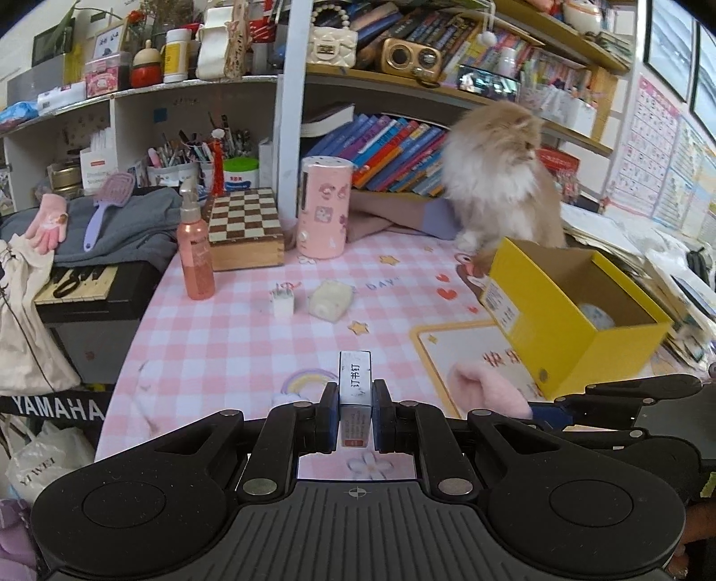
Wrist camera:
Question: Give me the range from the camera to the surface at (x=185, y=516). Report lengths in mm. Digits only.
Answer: 47

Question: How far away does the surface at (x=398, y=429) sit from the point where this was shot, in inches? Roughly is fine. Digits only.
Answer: 4

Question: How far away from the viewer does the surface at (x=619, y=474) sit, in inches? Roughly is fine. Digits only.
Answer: 2

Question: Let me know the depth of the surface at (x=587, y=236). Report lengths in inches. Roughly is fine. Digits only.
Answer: 24

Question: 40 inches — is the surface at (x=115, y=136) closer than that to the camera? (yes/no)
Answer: yes

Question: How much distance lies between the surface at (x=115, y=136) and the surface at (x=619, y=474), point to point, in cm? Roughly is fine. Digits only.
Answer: 88

